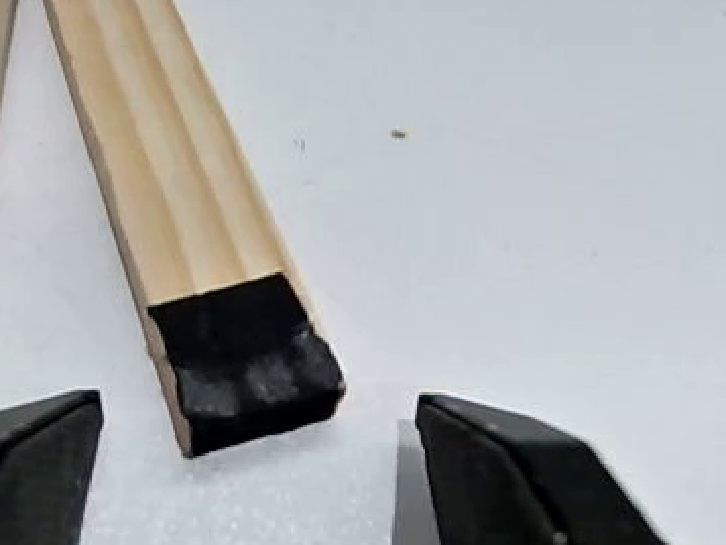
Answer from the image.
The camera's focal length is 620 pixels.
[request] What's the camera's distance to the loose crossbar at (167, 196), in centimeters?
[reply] It's roughly 11.3 centimeters from the lens.
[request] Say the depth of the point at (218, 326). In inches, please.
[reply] The depth is 3.9 inches.
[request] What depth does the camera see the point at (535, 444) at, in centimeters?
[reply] That's 7.5 centimeters.
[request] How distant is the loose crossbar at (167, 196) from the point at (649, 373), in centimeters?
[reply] Best guess: 9.6 centimeters.
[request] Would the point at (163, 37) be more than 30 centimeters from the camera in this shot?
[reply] no
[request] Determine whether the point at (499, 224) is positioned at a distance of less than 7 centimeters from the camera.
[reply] no
